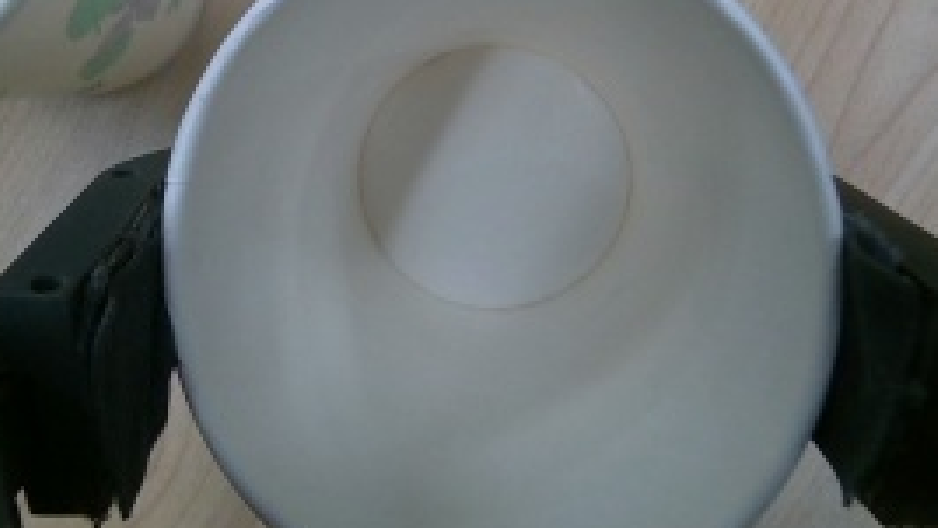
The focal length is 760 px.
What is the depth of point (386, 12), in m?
0.097
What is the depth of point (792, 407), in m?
0.078
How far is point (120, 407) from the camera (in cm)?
7.4
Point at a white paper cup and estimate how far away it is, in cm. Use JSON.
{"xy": [505, 277], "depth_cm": 14.5}
